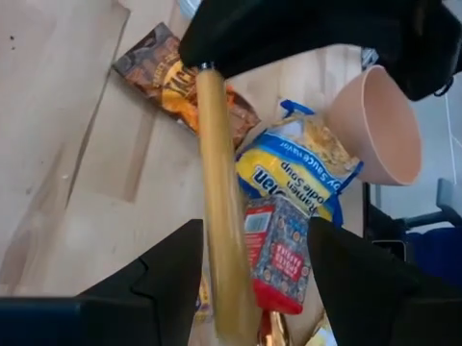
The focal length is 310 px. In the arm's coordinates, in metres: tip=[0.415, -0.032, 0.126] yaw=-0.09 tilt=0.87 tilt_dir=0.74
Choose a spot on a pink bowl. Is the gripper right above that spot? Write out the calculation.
Pink bowl: at (385, 126)
Going straight down, the gripper lands at: (117, 242)
Offset right in the picture ≈ 0.339 m
Offset up in the picture ≈ 0.163 m
Picture right, in the arm's axes = (cos(yaw), sin(yaw)) = (cos(-0.09), sin(-0.09)) = (0.996, -0.090)
Picture up, in the arm's axes = (-sin(yaw), cos(yaw)) = (0.090, 0.996)
Move = offset right · picture right + offset up · picture up = 0.339 · (0.996, -0.090) + 0.163 · (0.090, 0.996) = (0.352, 0.132) m
New position = tip + move = (0.415, -0.032) + (0.352, 0.132) = (0.767, 0.100) m
Distance to move = √(0.352² + 0.132²) = 0.376 m
Lined up (within 0.02 m)? 0.376 ≥ 0.02, so no
